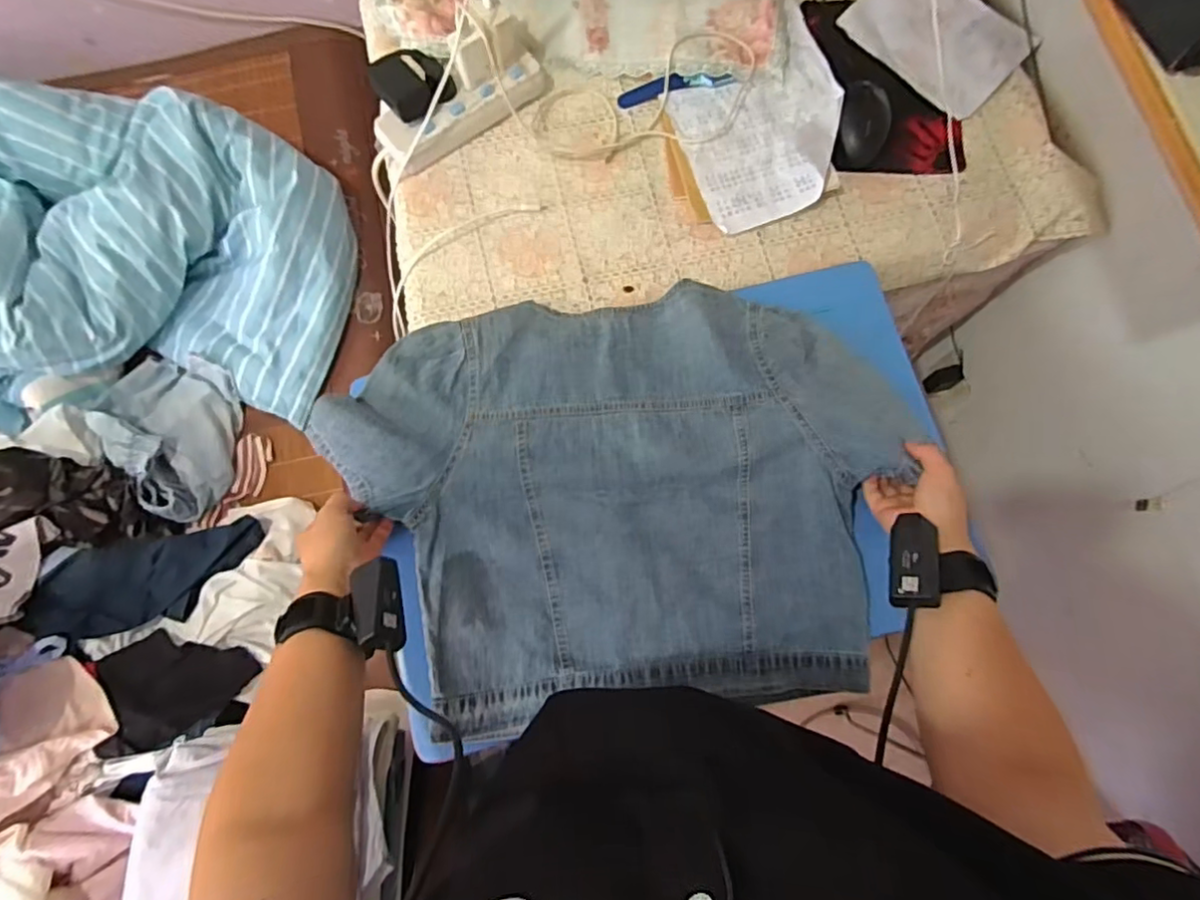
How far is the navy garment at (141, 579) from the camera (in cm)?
81.3
